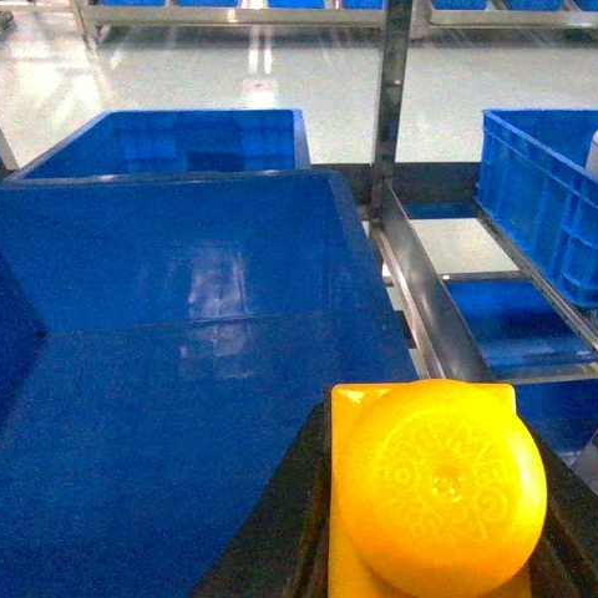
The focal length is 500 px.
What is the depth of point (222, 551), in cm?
6.4
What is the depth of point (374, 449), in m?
0.067
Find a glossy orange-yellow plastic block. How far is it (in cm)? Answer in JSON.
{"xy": [440, 488], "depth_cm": 6.3}
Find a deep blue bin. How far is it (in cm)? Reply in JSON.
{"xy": [126, 142], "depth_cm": 86.2}
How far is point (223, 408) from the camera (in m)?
0.472
